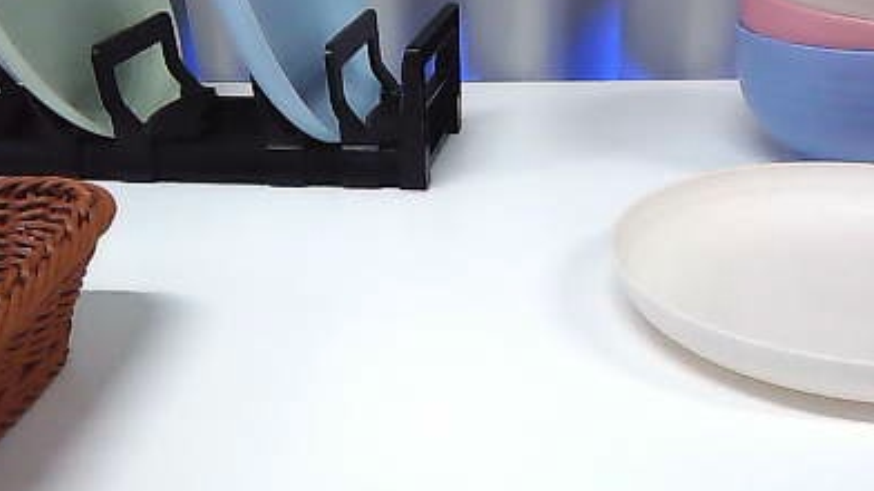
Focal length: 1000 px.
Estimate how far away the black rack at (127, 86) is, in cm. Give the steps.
True span ≈ 9.3 cm
Edge pixels: (127, 27), (129, 179)
Span in pixels = √((129 − 127)² + (179 − 27)²) = 152 px
Depth = focal length × true span / span in pixels = 1000 × 9.3 / 152 = 61.2 cm
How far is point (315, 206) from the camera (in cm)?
56.5
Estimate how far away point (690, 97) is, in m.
0.70
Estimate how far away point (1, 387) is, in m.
0.35
